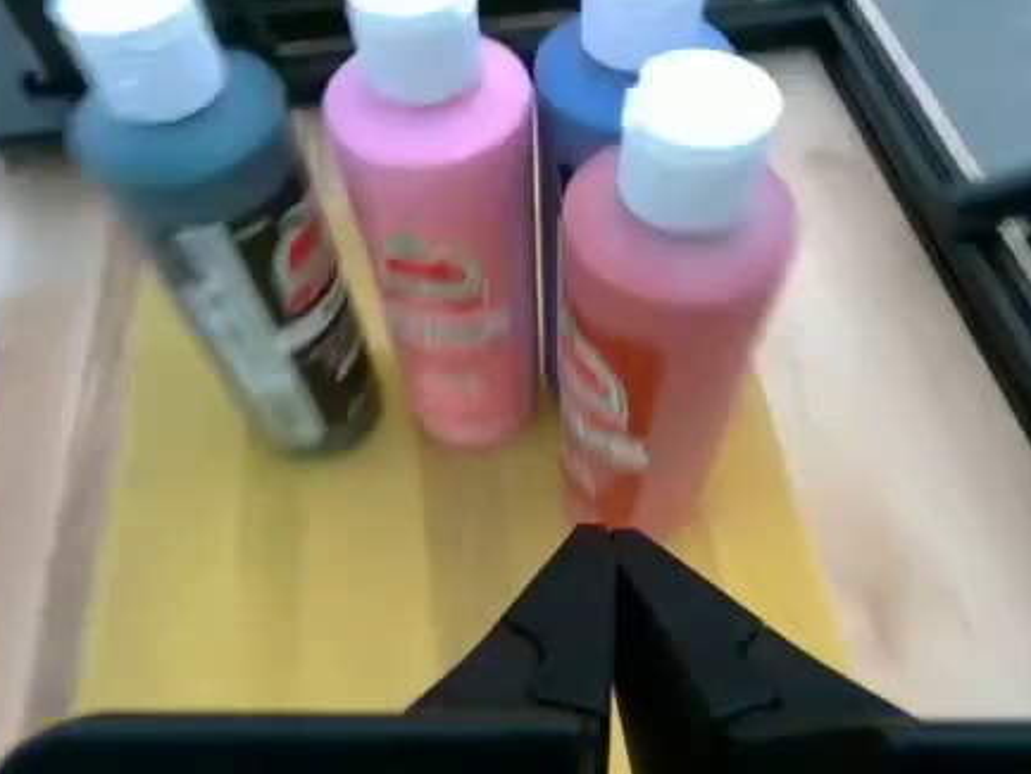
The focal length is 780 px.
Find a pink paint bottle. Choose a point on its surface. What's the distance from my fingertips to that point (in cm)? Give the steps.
Where the fingertips would meet: pixel (613, 559), depth ≈ 10.9 cm
Pink paint bottle: pixel (429, 91), depth ≈ 16.8 cm
Forward = object depth - fingertip depth = 16.8 - 10.9 = 5.9 cm
Right of the fingertips ≈ -3.4 cm
Down from the fingertips ≈ -9.1 cm
Straight-line distance = sqrt(forward^2 + right^2 + down^2) = sqrt(5.9^2 + (-3.4)^2 + (-9.1)^2) = 11.4 cm
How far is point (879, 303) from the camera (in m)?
0.319
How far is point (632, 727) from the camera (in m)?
0.089
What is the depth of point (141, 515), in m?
0.279
